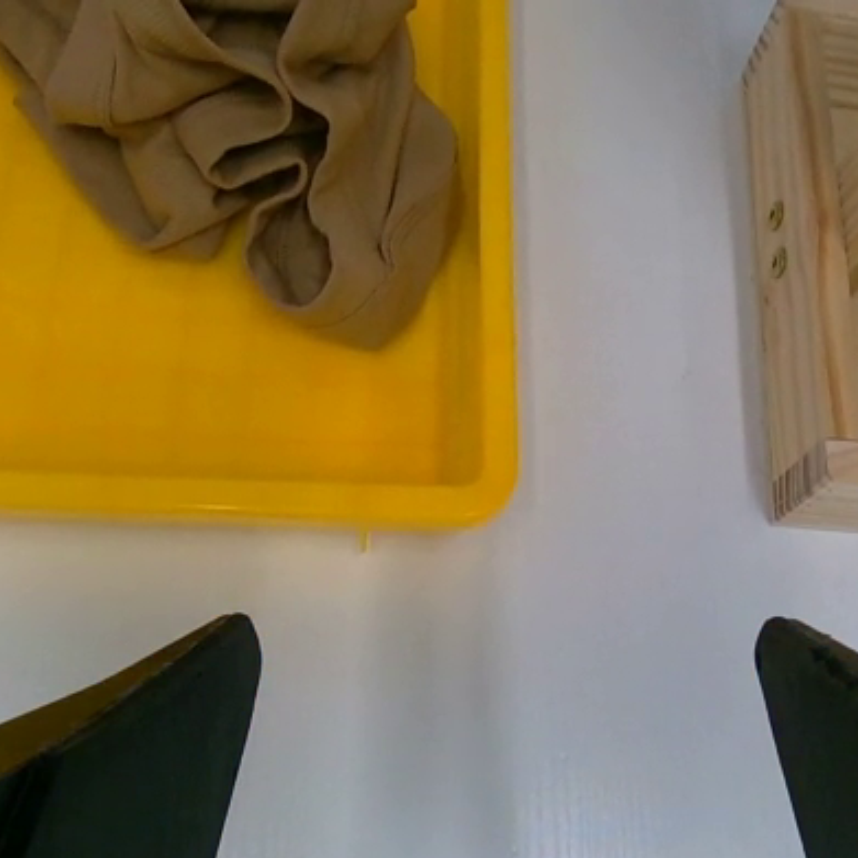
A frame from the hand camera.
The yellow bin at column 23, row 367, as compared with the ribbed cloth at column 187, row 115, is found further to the left in the image.
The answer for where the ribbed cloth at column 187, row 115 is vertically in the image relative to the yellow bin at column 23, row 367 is up.
